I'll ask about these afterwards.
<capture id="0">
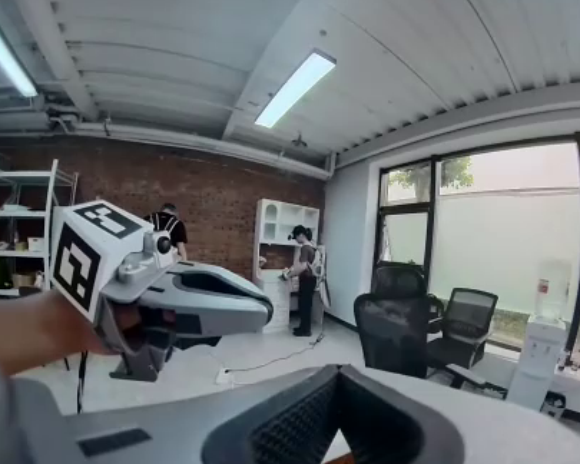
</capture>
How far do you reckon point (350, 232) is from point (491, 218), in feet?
6.7 ft.
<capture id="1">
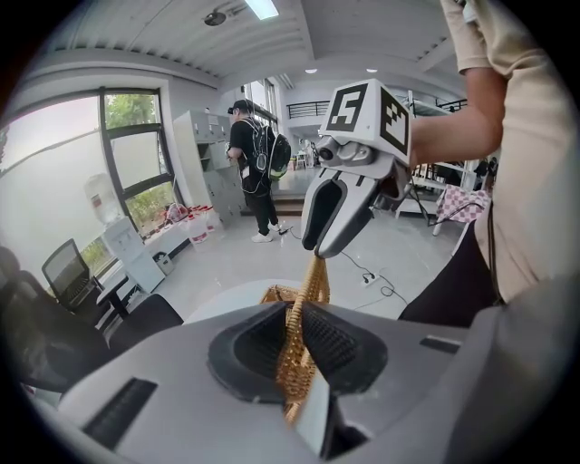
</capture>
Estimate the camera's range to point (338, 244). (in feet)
0.5 ft.
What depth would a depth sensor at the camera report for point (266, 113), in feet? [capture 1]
13.9 ft.
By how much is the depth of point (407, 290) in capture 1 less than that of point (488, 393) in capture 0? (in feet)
0.5 ft.
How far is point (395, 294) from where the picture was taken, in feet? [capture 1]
3.1 ft.
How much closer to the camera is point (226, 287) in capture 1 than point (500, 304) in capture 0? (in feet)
0.8 ft.
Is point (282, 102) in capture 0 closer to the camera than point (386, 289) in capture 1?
Nope.
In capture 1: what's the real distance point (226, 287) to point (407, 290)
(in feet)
5.6 ft.
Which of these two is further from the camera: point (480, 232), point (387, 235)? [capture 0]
Point (387, 235).
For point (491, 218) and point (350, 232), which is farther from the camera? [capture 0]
Point (350, 232).
